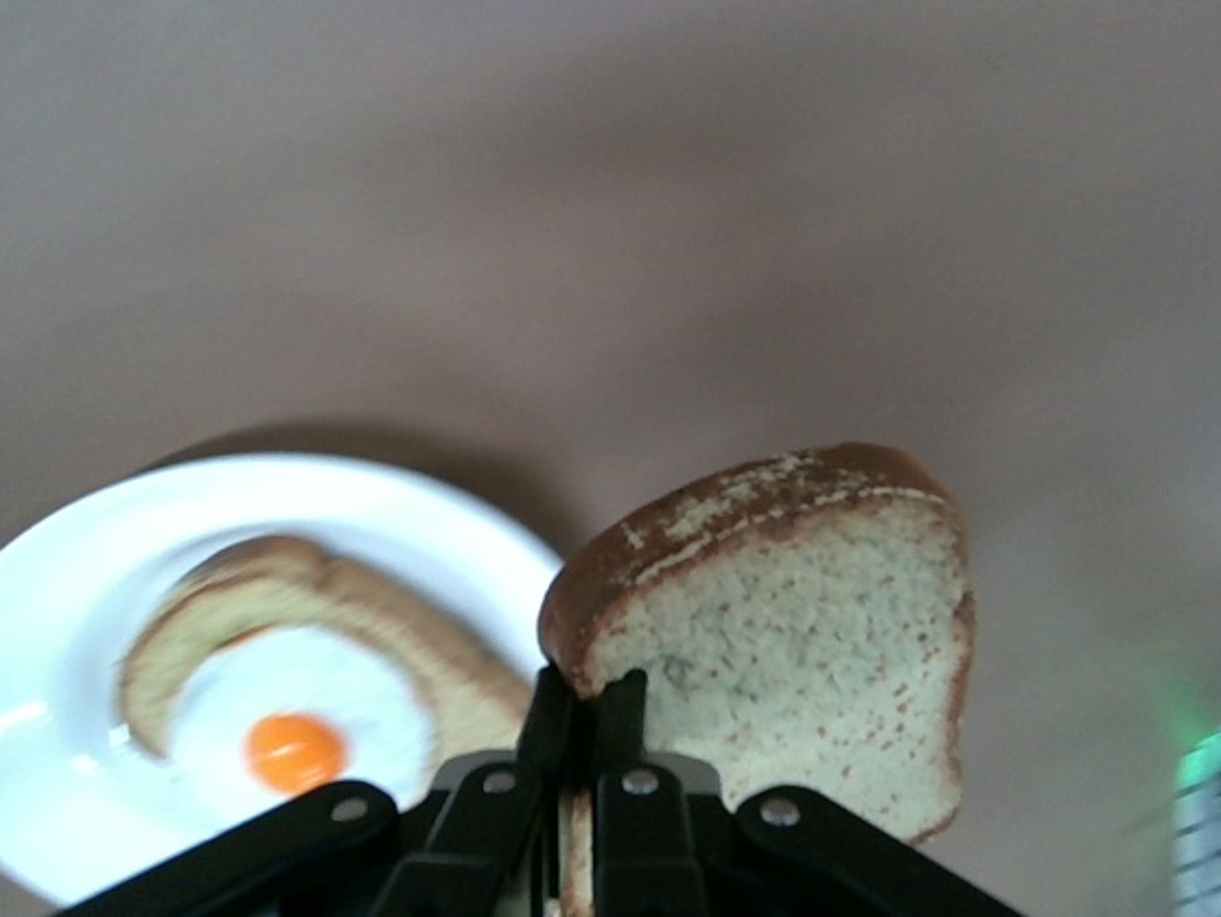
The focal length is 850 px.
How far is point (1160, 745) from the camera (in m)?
0.46
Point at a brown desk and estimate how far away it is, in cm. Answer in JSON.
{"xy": [646, 145], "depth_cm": 26.9}
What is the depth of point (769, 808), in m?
0.11
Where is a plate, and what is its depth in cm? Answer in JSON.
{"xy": [47, 605], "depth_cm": 26.9}
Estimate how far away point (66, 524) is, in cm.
25.6
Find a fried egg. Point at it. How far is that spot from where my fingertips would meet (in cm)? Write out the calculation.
Where the fingertips would meet: pixel (595, 721), depth ≈ 16.4 cm
Fried egg: pixel (296, 725), depth ≈ 29.7 cm
Forward = object depth − fingertip depth = 29.7 − 16.4 = 13.3 cm
Right of the fingertips ≈ -11.4 cm
Down from the fingertips ≈ 5.1 cm
Total distance = √(forward² + right² + down²) = √(13.3² + (-11.4)² + 5.1²) = 18.2 cm
